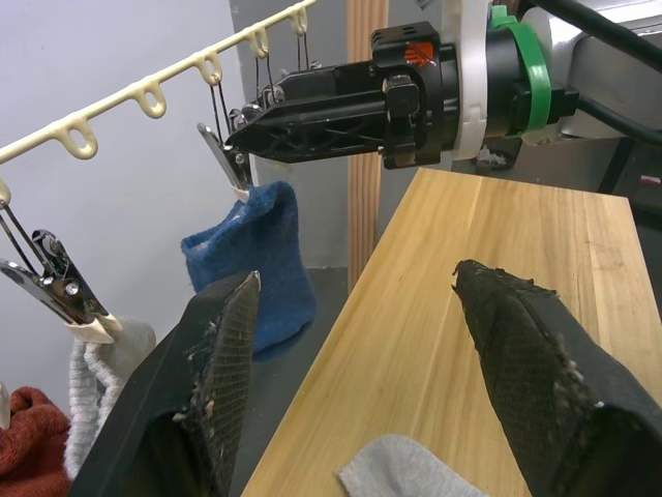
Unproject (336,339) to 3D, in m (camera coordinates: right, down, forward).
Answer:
(0.007, 0.086, 0.385)

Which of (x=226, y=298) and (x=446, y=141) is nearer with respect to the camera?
(x=226, y=298)

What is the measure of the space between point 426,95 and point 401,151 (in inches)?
0.94

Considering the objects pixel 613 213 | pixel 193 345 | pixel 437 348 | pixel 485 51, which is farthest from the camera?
pixel 613 213

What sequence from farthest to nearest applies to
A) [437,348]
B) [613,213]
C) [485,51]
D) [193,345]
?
[613,213] → [437,348] → [485,51] → [193,345]

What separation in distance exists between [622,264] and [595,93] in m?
0.360

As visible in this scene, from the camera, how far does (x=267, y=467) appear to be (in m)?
0.295

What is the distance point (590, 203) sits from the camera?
53.2 centimetres

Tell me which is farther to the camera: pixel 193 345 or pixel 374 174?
pixel 374 174

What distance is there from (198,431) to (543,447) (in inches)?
2.21

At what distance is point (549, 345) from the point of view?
0.066 meters

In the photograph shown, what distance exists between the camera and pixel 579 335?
0.067 m

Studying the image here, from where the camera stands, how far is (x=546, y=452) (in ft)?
0.217

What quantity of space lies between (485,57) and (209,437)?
0.160m

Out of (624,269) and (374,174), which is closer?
(624,269)

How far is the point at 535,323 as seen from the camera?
7.0 centimetres

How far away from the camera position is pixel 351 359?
0.367m

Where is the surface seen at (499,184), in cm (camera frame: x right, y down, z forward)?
(24.2, -8.9, 57.7)

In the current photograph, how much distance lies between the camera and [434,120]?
0.165 m

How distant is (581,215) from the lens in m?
0.511

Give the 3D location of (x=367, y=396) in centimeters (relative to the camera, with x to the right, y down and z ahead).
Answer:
(3.2, 12.3, 33.8)
